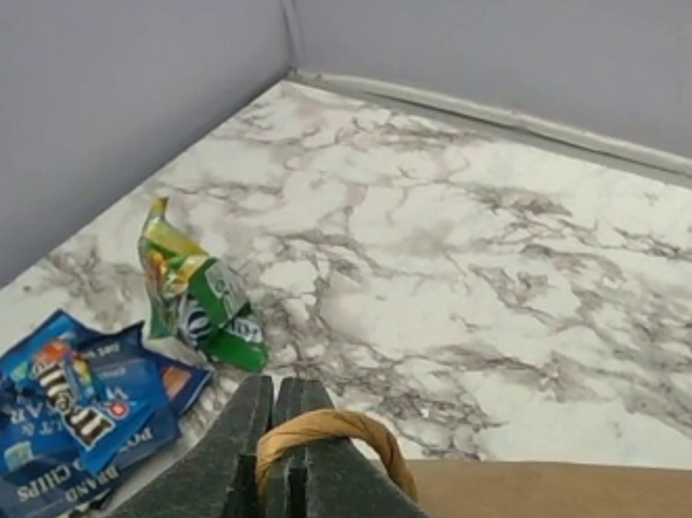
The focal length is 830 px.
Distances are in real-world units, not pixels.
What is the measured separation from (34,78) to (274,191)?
0.260 metres

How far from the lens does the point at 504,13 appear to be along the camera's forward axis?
2.520 ft

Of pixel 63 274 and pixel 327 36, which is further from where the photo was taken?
pixel 327 36

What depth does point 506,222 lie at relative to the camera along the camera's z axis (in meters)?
0.714

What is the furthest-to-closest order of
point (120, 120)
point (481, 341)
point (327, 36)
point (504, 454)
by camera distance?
point (327, 36) → point (120, 120) → point (481, 341) → point (504, 454)

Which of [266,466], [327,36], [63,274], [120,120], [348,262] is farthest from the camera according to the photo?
[327,36]

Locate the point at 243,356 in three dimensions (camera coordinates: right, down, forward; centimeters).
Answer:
(-8.1, 7.7, 64.9)

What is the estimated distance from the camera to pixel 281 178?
0.842 meters

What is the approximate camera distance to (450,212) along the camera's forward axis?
0.743 metres

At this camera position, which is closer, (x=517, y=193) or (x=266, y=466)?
(x=266, y=466)

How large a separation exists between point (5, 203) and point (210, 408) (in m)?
0.352

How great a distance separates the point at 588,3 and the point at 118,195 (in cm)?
52.0

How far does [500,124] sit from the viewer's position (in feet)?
2.712

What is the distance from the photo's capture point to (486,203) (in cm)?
74.0

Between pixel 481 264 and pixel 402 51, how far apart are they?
0.316 meters

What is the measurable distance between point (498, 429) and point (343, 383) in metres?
0.123

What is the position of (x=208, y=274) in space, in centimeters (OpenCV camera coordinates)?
(-10.4, 1.2, 61.6)

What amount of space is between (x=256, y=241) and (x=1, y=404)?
0.267 metres

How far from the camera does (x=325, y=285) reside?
2.320 ft

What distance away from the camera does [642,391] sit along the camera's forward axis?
0.555 meters

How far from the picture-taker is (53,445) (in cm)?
57.5

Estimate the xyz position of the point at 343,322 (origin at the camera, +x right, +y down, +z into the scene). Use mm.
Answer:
(-2, 52, 667)

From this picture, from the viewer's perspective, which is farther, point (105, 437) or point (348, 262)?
point (348, 262)
